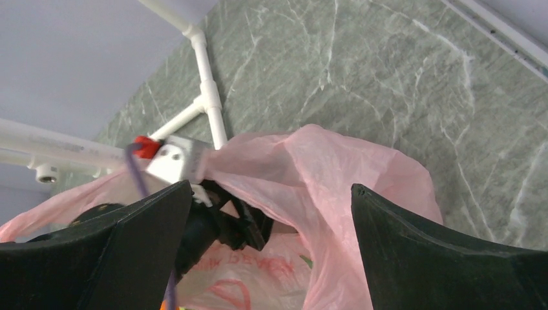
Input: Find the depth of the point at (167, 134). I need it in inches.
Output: About 23.9 in.
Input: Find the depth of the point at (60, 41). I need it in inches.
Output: About 23.7 in.
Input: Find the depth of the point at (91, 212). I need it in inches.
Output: About 8.8 in.
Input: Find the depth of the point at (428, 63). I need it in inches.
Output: About 14.4 in.
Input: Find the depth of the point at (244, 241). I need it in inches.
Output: About 12.9 in.
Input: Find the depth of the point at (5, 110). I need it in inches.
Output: About 26.6 in.
